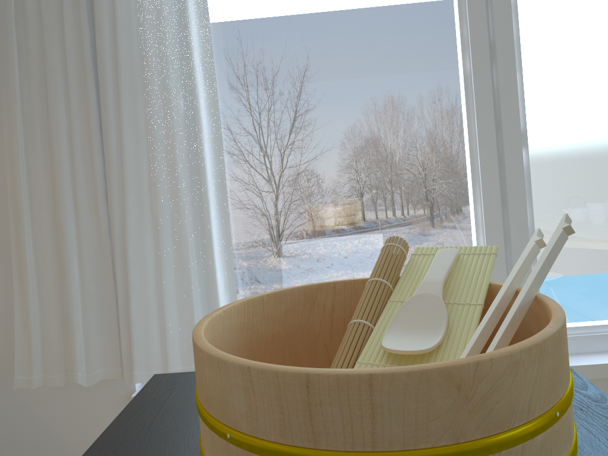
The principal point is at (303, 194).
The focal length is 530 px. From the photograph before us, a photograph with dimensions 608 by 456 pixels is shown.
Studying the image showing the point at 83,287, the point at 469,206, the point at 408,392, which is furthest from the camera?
the point at 469,206

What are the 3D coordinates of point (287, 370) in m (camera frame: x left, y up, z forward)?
(0.01, -0.13, 0.40)

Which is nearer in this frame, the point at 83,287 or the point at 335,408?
the point at 335,408

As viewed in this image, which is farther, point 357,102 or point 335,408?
point 357,102

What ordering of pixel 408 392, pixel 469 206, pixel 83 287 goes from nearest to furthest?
pixel 408 392, pixel 83 287, pixel 469 206

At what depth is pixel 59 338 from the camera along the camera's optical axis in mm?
1794

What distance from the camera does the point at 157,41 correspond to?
176 centimetres

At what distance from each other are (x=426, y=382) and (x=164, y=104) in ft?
5.09

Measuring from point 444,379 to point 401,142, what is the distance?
1588 millimetres

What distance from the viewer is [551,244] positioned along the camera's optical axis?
0.61 meters

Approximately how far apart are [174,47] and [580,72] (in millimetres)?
1436

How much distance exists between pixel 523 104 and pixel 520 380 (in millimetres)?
1669

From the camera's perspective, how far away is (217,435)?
45cm

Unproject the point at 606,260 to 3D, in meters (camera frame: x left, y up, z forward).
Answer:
(-1.09, -0.24, 1.89)

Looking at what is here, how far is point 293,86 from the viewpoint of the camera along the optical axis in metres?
1.92

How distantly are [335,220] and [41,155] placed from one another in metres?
1.05

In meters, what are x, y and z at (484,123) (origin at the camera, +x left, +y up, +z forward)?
(-0.64, 0.25, 1.87)

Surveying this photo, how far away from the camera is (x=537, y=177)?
189cm

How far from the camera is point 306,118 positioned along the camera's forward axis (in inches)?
75.7

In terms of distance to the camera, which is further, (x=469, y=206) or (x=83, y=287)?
(x=469, y=206)

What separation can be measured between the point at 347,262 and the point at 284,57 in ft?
2.57

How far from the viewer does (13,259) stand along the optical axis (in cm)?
181

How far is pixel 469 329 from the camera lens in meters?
0.57
